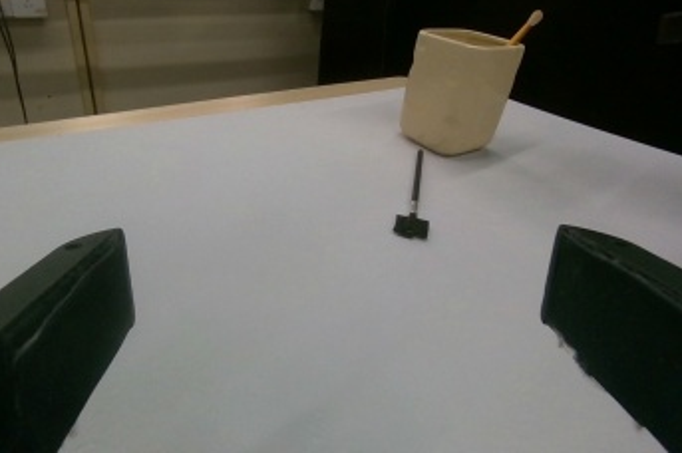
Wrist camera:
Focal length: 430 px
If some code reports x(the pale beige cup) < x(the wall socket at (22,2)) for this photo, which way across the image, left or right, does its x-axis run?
left
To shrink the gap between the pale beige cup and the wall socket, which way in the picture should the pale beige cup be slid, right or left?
left
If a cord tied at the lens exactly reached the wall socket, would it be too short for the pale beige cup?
no
